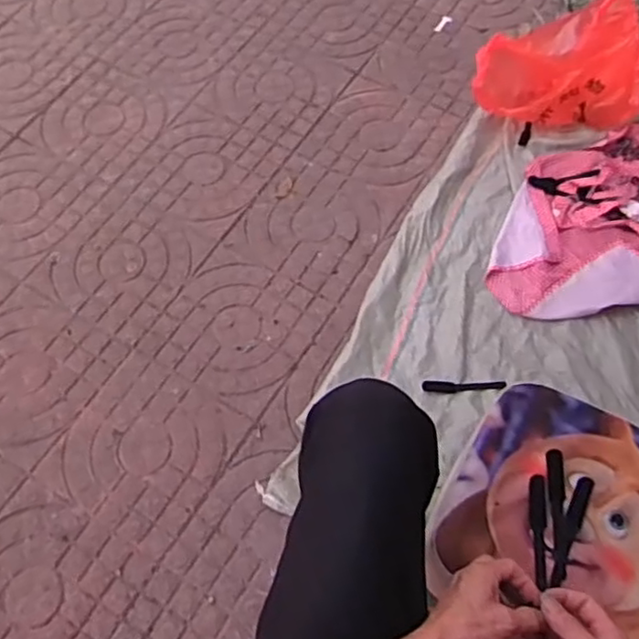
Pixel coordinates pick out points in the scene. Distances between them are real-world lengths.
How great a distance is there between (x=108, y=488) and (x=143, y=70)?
89.2 centimetres

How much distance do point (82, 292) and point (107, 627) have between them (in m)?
0.55

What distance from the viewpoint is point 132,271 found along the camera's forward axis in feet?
3.86

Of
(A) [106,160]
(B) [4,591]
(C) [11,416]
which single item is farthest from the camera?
(A) [106,160]

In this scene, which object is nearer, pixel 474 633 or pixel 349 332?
pixel 474 633

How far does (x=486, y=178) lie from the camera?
4.185ft

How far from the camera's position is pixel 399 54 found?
1.45 meters

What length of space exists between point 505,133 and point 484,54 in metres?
0.17

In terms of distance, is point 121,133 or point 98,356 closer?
point 98,356

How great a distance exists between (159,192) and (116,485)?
21.88 inches

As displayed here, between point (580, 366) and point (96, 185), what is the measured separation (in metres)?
0.96

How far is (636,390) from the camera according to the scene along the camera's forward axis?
1111 mm

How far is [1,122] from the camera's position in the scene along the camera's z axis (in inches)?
53.05

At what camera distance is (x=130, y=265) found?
1.18 meters

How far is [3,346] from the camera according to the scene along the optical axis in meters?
1.12

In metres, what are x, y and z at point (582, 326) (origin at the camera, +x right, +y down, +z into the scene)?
(0.464, 0.013, 1.149)

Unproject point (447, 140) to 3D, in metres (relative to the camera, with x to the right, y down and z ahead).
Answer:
(0.259, -0.362, 1.327)

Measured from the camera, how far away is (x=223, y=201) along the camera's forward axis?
4.102 feet

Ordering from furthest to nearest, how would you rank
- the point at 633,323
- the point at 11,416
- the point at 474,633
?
the point at 633,323 > the point at 11,416 > the point at 474,633

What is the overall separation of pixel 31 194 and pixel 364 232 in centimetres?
64.6

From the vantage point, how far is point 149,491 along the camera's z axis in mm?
1003

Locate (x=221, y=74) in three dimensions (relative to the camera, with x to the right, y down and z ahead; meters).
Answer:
(-0.209, -0.523, 1.407)
